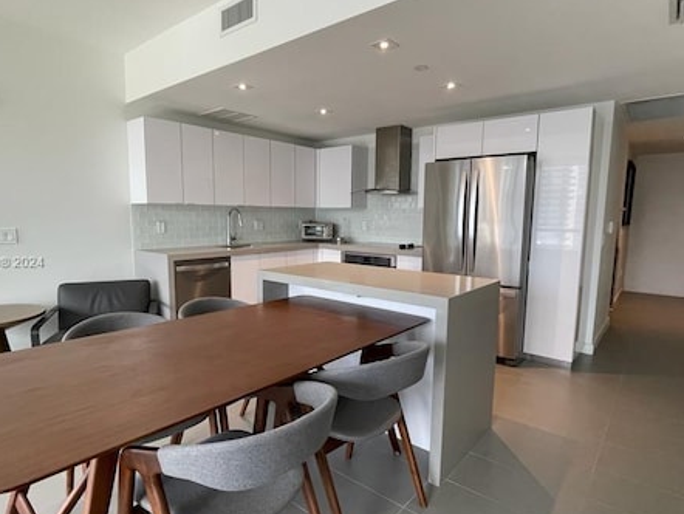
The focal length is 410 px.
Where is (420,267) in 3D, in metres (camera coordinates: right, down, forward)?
(0.80, 0.11, 4.24)

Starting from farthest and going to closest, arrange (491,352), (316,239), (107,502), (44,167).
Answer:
1. (316,239)
2. (44,167)
3. (491,352)
4. (107,502)

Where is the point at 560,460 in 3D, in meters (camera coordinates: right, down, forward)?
(1.17, 1.09, 2.21)

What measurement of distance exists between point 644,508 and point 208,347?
204 cm

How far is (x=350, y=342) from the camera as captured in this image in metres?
1.63

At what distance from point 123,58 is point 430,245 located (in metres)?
3.29

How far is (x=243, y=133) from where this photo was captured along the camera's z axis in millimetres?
4800

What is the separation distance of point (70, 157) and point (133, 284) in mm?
1187

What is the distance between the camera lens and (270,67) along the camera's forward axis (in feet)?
9.08

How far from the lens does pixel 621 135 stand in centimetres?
413

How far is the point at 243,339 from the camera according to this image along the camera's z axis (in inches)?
65.1

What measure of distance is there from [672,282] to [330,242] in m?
5.70

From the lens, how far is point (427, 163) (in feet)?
13.3

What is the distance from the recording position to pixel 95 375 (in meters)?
1.29

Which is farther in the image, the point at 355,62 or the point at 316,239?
the point at 316,239

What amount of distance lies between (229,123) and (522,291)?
11.6 ft

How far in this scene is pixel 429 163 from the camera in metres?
3.99

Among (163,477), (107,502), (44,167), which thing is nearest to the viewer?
(107,502)

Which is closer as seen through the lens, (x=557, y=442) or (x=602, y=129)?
(x=557, y=442)

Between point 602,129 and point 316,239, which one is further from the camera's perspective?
point 316,239

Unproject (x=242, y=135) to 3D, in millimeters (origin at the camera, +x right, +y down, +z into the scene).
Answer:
(-1092, -1319, 4521)

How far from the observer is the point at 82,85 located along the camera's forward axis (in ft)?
11.5

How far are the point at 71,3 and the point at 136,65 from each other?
32.0 inches
